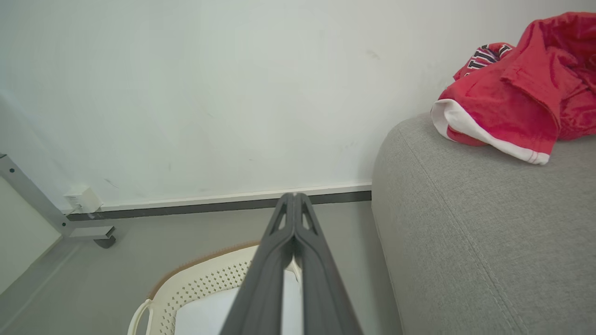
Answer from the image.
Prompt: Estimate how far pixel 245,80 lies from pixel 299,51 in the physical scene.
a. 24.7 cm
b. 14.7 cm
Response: b

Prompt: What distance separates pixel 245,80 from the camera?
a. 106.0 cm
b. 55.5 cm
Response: b

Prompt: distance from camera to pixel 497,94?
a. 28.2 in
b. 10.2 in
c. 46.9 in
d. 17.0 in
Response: b

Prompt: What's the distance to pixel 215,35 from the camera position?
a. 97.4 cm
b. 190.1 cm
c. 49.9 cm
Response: c

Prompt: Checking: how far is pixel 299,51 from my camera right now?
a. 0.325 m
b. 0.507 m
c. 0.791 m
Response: b

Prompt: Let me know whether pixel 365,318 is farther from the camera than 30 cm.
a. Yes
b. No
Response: a

